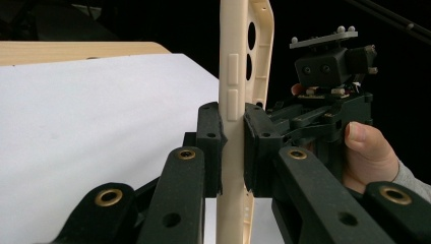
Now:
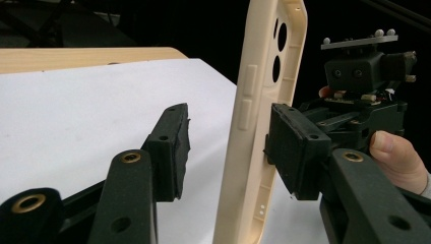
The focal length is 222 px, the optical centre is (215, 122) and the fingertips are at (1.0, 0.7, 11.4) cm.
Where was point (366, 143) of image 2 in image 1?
[340, 135]
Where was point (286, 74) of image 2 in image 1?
[258, 73]
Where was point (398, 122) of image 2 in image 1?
[367, 112]
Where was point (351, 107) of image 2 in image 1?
[323, 101]
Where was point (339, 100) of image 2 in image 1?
[311, 96]
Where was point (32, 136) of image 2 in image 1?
[2, 134]
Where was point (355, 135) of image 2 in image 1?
[329, 128]
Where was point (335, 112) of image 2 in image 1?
[309, 107]
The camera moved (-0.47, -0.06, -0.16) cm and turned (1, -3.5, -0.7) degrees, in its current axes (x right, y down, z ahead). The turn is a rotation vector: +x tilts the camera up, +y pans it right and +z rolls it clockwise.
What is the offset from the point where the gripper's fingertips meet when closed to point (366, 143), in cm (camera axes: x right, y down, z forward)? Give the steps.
In image 1: (340, 135)
Lens distortion: small
With the camera's turn undone = (340, 135) rotated by (-1, 3.5, 0.7) degrees = (358, 141)
Shift in x = 358 − 366 = -8 px, too small to triangulate
Depth ≈ 16.9 cm
Right of the camera ≈ 11.7 cm
Down from the camera ≈ 1.7 cm
Offset = (right, down, depth) − fingertips = (11.7, 1.7, 16.9) − (1.0, 0.7, 11.4) = (10.7, 1.0, 5.5) cm
Between the fingers? no
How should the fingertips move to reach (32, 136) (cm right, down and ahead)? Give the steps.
In image 1: (2, 134)
Lens distortion: small
With the camera's turn undone = (2, 134) rotated by (-1, 3.5, 0.7) degrees = (26, 135)
Shift in x = 26 − 32 = -6 px, too small to triangulate
Depth ≈ 24.3 cm
Right of the camera ≈ -20.4 cm
Down from the camera ≈ 1.6 cm
Offset = (right, down, depth) − fingertips = (-20.4, 1.6, 24.3) − (1.0, 0.7, 11.4) = (-21.4, 0.9, 12.9) cm
Between the fingers? no
